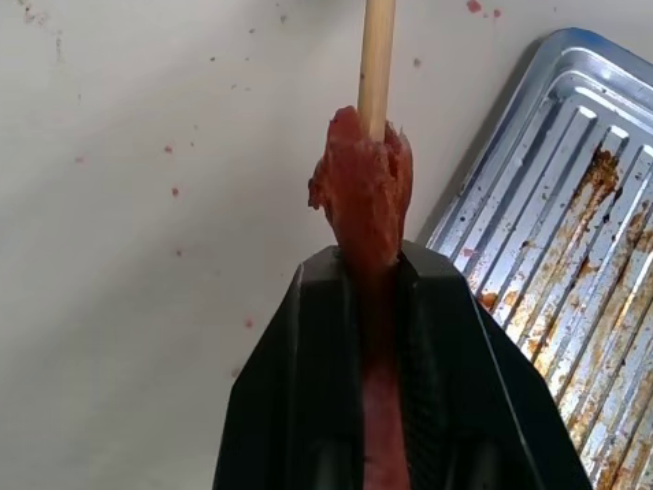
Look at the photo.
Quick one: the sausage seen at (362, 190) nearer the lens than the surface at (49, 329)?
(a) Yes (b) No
(a)
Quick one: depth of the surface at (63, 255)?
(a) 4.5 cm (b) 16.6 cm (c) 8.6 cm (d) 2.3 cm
(b)
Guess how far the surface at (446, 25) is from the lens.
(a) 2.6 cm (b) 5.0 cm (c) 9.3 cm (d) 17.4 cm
(d)
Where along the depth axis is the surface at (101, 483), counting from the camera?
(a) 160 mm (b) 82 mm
(a)
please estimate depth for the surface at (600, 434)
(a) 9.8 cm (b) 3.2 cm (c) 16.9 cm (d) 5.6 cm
(c)
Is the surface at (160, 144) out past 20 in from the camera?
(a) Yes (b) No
(b)
